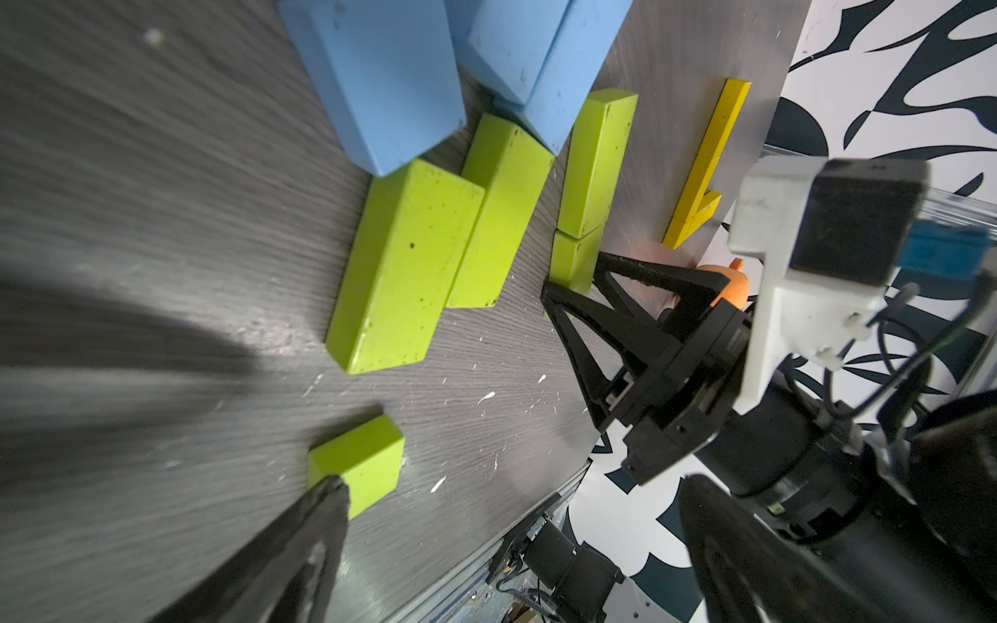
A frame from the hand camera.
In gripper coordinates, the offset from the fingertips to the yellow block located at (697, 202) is 196 millimeters right, 10 millimeters up and 301 millimeters forward.
